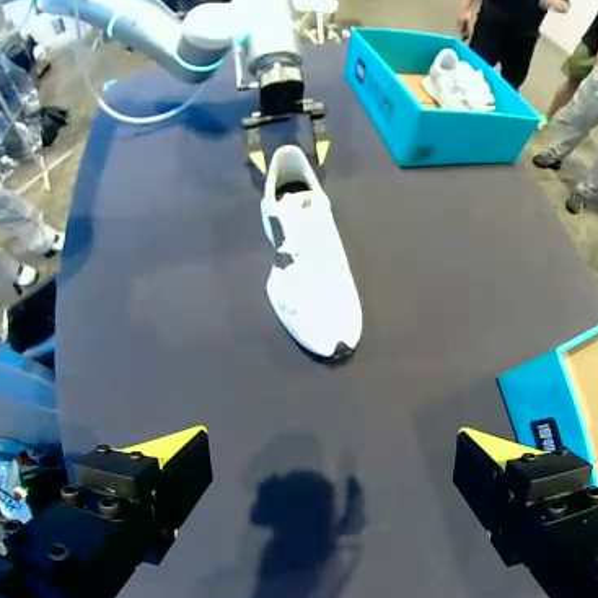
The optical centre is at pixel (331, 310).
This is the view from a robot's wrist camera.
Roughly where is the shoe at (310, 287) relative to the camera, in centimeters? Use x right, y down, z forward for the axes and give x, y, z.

(-2.9, -2.6, 40.6)

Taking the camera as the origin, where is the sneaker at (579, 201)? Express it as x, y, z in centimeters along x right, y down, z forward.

(152.4, -67.4, 166.9)

